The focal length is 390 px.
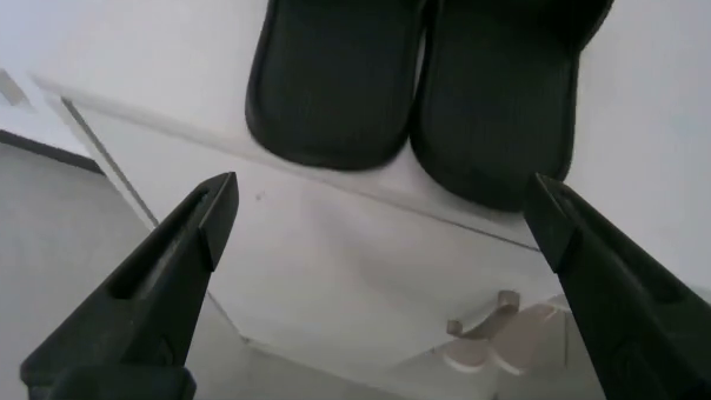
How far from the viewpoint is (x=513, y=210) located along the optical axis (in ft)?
0.676

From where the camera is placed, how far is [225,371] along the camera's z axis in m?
0.802

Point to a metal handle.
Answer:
[486,325]

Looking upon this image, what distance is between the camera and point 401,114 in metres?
0.217

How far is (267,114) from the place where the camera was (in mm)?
209

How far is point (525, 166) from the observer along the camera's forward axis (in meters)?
0.209

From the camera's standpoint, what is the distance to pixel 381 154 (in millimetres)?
209

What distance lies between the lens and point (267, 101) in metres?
0.211

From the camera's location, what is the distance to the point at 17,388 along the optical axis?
2.443 feet
